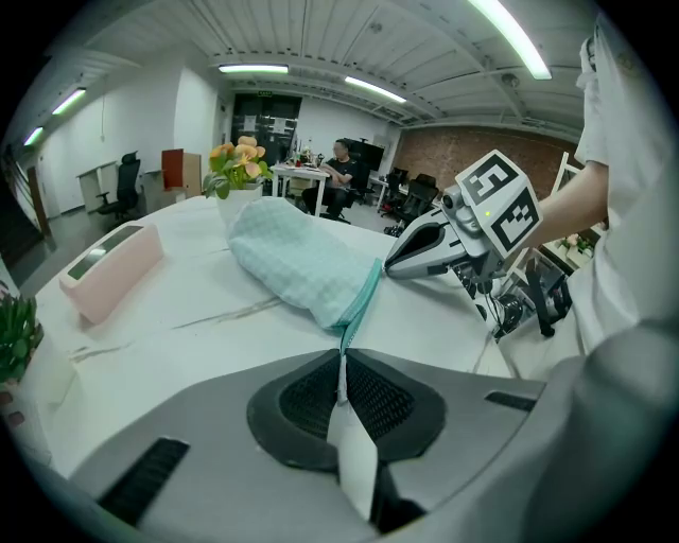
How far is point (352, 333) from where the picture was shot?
138mm

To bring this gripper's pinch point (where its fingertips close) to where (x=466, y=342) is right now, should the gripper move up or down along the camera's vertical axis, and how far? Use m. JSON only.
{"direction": "down", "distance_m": 0.032}

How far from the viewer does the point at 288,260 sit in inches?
6.21

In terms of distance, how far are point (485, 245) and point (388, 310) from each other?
0.414 feet

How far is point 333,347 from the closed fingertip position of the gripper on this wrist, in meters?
0.025

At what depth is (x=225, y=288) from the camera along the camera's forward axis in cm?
14.6

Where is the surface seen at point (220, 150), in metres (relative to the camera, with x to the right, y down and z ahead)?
(-0.183, -0.184, 0.173)

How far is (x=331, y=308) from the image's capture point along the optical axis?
0.137 metres

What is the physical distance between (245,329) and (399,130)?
575.5cm

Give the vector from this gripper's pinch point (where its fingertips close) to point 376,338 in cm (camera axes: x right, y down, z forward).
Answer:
(2.5, 1.0, 3.0)

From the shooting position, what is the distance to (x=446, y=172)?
8.159ft

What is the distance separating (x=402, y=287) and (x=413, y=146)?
485.6cm

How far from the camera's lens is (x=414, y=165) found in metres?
3.320

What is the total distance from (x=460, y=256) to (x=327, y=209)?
6.814 feet

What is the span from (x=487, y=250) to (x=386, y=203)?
147.90 inches

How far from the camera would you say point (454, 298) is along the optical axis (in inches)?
8.61

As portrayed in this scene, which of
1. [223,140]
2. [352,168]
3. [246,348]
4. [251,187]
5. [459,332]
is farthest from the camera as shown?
[223,140]

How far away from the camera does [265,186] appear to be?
243.4 cm

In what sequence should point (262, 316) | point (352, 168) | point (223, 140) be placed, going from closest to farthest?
1. point (262, 316)
2. point (352, 168)
3. point (223, 140)

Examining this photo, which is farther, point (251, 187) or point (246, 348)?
point (251, 187)

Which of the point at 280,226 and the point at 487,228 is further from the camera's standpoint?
the point at 280,226

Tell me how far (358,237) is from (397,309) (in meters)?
0.183

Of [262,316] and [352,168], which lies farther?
[352,168]

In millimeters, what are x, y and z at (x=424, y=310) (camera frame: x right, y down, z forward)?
(106, 49, 186)

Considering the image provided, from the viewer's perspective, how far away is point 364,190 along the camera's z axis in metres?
3.788

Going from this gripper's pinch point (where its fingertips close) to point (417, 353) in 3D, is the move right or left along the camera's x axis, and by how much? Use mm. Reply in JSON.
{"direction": "right", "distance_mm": 65}

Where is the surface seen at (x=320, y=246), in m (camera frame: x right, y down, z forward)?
(-0.025, -0.032, 0.204)
